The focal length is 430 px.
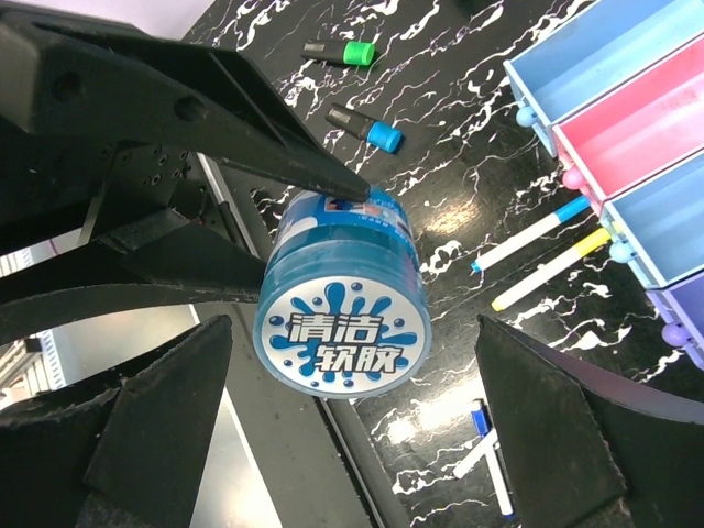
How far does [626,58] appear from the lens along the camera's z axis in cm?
39.4

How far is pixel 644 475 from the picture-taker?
0.204 feet

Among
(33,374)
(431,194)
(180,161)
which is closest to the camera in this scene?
(180,161)

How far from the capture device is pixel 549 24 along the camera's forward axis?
43.1cm

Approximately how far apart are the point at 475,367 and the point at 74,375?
0.697 m

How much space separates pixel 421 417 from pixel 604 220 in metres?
0.264

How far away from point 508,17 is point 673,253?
0.949 feet

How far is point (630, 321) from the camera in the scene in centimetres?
38.1

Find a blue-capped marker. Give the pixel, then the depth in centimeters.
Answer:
(366, 129), 50.1 centimeters

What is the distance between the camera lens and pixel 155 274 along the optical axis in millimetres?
169

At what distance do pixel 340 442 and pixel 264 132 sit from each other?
0.431m

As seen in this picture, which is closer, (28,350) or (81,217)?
(81,217)

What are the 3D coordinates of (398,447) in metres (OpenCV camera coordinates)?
(0.046, 0.196, 0.471)

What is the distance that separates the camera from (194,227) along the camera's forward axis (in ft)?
0.678

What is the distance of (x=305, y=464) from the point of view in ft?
1.704

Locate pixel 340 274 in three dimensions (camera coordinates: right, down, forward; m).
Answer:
(-0.005, 0.002, 0.137)

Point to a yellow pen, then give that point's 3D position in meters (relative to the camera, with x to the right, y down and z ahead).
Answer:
(550, 270), at (0.186, 0.001, 0.410)

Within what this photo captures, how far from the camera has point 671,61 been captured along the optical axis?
1.063ft

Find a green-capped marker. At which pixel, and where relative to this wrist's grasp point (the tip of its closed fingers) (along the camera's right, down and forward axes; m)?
(341,52), offset (-0.016, -0.285, 0.376)

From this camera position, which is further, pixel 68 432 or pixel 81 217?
pixel 81 217
